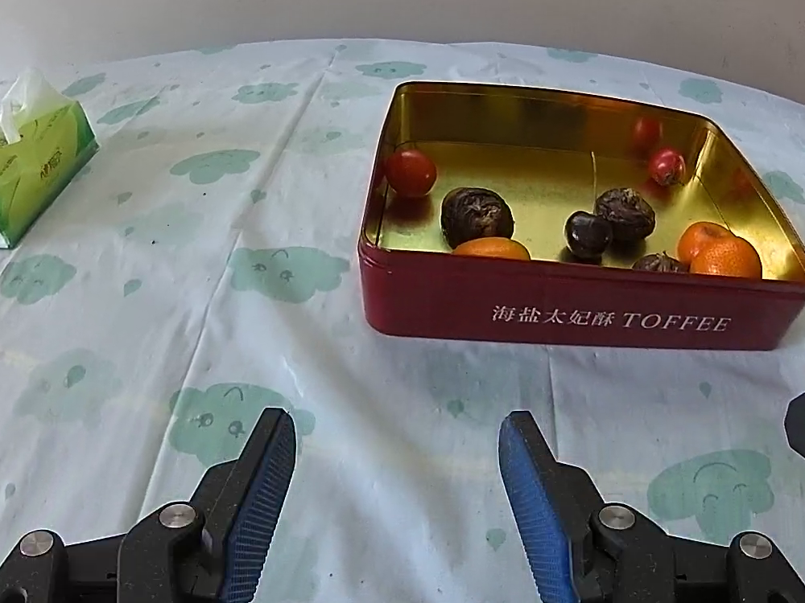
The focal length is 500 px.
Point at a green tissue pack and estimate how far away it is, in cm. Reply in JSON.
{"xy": [31, 148], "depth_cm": 29.5}
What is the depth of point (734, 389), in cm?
20.1
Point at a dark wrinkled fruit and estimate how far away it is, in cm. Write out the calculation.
Position in the image: (470, 210)
Endpoints: (441, 220), (508, 208)
Size in pixels = √((508 − 441)² + (220 − 208)²) = 68 px
Physical size ≈ 3.5 cm
Depth = focal length × physical size ÷ size in pixels = 500 × 3.5 ÷ 68 = 25.7 cm
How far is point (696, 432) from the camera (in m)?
0.189
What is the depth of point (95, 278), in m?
0.262
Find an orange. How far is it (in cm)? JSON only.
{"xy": [729, 257], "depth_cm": 19.5}
